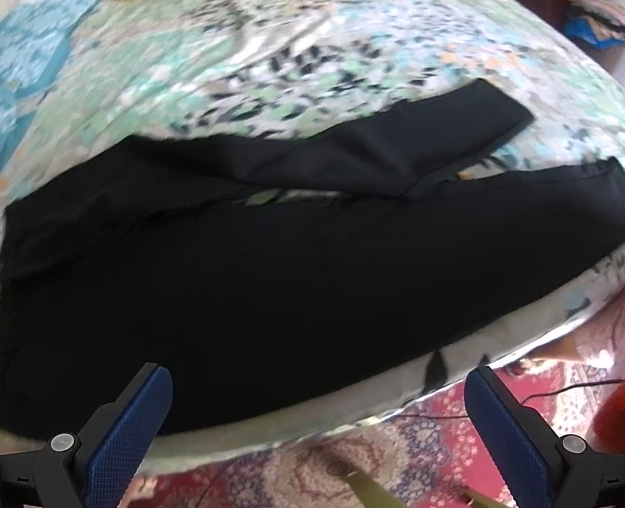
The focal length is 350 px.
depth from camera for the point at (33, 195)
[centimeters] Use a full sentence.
Relative to the camera, the point at (33, 195) sits at a depth of 41.0 centimeters.
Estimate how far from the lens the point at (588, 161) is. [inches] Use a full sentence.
In this image, the depth of the point at (588, 161) is roughly 16.3 inches.
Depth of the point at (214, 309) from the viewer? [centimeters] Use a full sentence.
Relative to the camera, the point at (214, 309) sits at a depth of 30.8 centimeters.
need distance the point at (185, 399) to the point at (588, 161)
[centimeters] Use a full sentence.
The straight-line distance between the point at (185, 399) and the point at (588, 161) is 62.3 centimeters.
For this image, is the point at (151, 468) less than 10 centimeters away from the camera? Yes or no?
No.
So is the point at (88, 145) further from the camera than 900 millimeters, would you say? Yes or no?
No.
